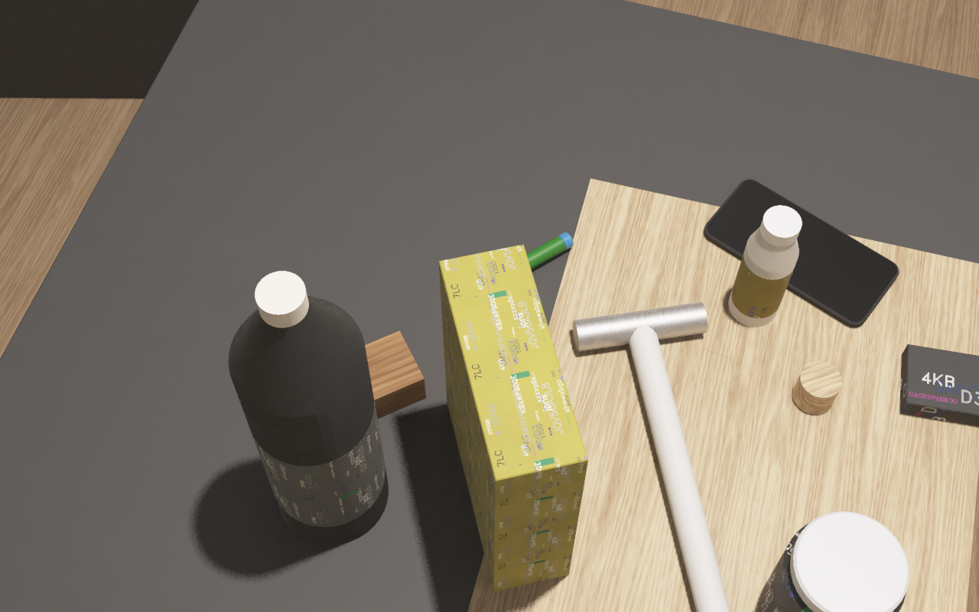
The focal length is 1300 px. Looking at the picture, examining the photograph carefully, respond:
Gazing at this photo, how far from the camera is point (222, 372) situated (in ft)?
3.586

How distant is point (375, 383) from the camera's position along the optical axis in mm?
1048

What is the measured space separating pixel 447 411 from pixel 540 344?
24.0 cm

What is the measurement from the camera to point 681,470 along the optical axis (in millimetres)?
1020

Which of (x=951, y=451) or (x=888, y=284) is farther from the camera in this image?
(x=888, y=284)

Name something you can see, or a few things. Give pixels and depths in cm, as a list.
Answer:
- bottle [311, 411]: 81.6 cm
- hammer [666, 428]: 103.8 cm

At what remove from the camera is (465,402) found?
905 millimetres

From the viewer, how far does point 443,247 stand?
1156 millimetres

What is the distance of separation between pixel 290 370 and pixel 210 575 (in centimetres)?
28.2

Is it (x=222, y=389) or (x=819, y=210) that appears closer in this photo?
(x=222, y=389)

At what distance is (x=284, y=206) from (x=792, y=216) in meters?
0.453

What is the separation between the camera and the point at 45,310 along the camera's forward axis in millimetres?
1123

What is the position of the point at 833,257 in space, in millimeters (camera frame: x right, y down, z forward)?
(301, -43, 1140)

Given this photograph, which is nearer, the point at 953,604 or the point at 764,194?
the point at 953,604

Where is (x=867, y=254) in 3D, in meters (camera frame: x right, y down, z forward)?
(0.331, -0.045, 1.142)

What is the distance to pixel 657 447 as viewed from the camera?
103.9cm

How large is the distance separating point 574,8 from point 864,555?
2.115 ft

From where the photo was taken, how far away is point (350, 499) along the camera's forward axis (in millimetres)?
951
